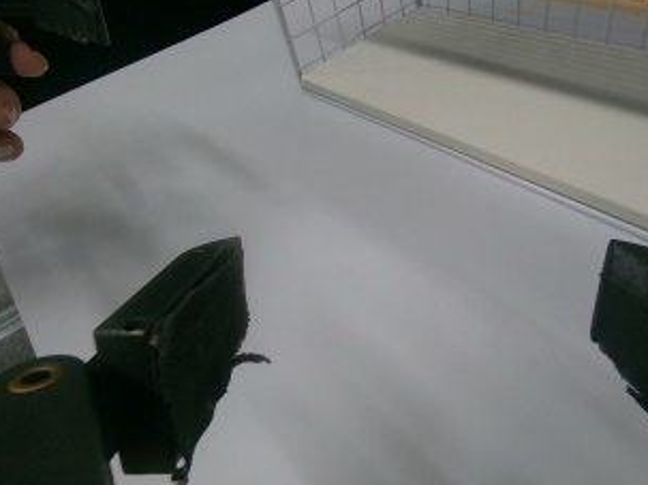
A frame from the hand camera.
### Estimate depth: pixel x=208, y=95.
444 mm

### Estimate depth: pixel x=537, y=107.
292 mm

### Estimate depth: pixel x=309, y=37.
481 mm

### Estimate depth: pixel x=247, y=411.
213 mm

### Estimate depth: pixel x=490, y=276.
228 mm

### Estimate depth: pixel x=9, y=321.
1291 mm

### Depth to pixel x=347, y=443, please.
190 mm

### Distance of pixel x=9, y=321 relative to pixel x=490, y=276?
1402 mm

